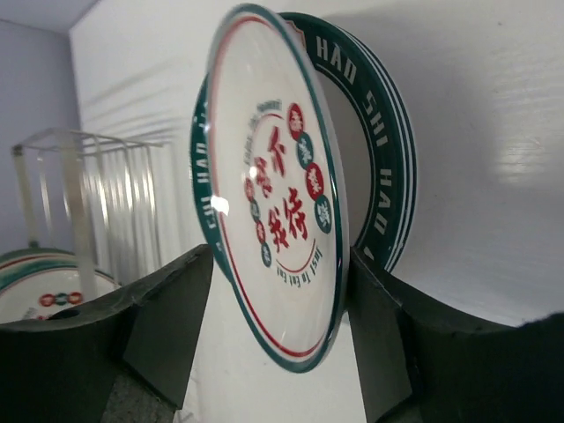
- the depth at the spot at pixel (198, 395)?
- 42.8 cm
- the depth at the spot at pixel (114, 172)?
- 52.8 cm
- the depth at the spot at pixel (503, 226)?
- 16.2 cm
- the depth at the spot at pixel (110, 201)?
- 55.9 cm
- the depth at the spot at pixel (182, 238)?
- 40.0 cm
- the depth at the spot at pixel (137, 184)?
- 46.7 cm
